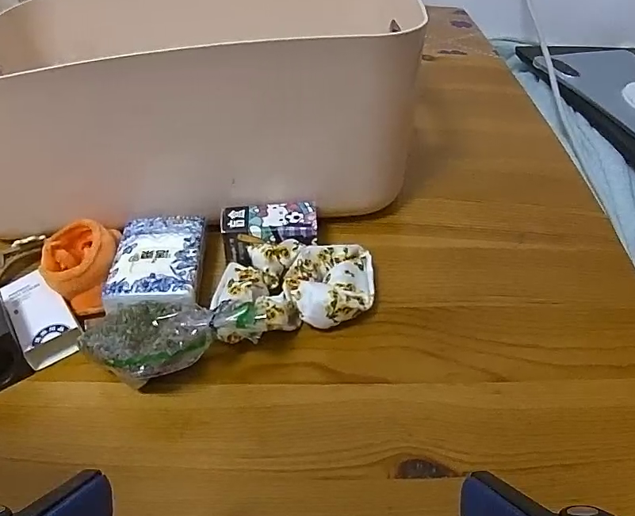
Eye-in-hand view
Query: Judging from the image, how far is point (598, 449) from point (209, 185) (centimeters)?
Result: Somewhere around 23.6 cm.
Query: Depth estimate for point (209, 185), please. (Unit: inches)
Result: Around 12.5 in.
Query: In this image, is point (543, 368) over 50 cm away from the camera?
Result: no
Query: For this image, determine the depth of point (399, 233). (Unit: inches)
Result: Roughly 13.6 in.
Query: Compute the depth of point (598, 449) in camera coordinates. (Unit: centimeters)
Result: It's roughly 22.9 cm from the lens.
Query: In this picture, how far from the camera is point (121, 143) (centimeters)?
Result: Approximately 29.5 cm.
